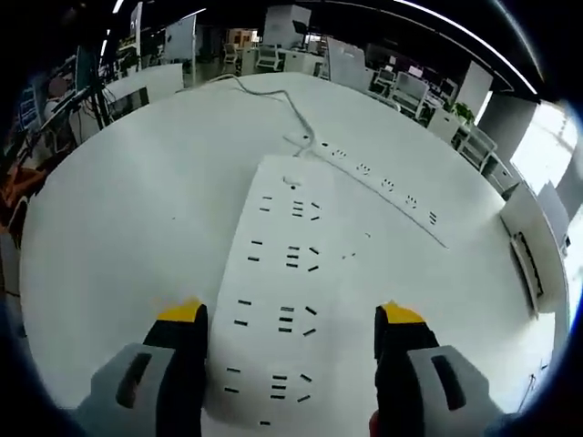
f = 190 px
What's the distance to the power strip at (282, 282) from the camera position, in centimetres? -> 11.0cm.
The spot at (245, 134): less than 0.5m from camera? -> Yes.
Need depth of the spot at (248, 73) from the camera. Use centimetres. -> 303.7cm.
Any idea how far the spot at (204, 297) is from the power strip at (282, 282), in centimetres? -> 6.7cm.
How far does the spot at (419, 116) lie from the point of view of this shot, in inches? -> 77.6in.
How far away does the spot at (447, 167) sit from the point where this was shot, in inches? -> 14.3in.
